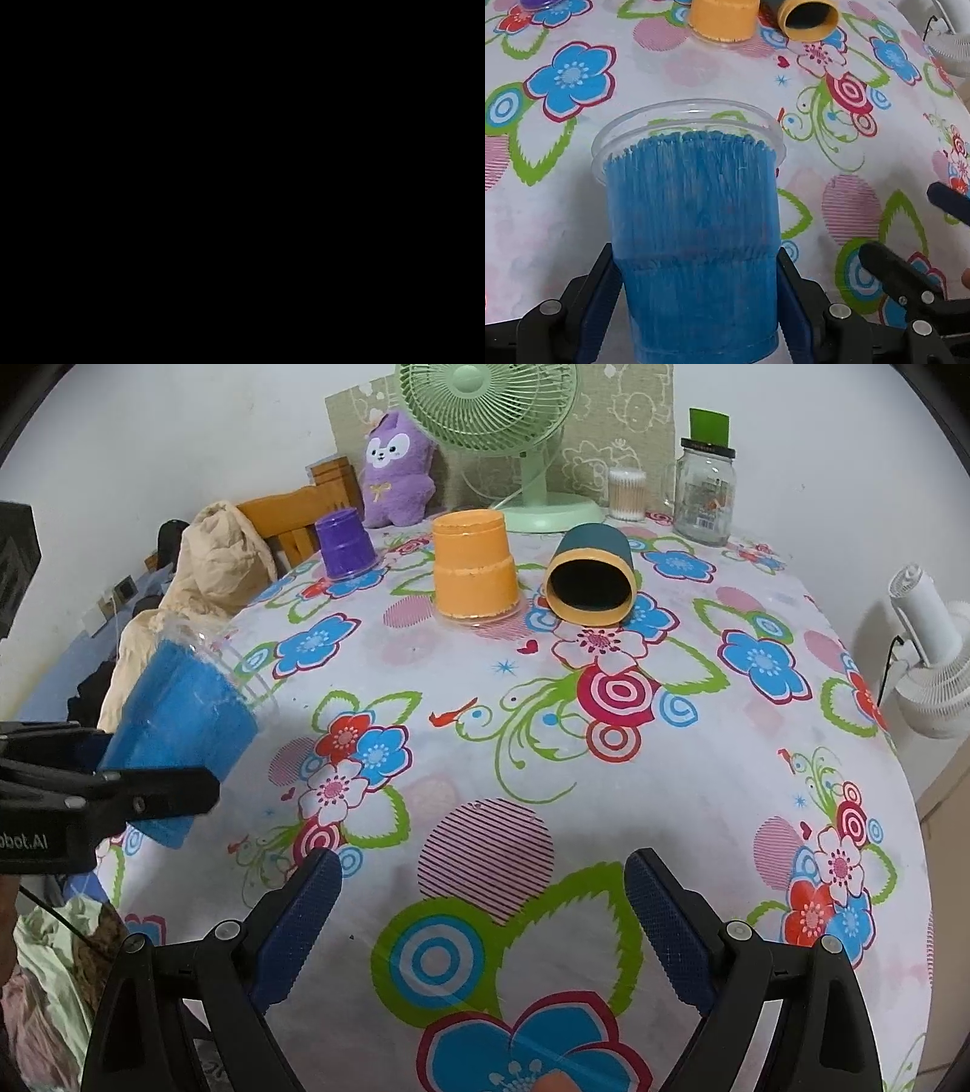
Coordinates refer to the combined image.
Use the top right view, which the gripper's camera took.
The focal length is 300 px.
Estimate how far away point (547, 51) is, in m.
0.254
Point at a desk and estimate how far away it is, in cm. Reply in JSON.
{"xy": [542, 212], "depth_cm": 18.5}
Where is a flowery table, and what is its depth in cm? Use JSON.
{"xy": [571, 124], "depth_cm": 21.7}
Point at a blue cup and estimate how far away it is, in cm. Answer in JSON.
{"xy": [694, 246], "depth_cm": 8.2}
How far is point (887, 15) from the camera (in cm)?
35.4
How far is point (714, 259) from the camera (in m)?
0.082
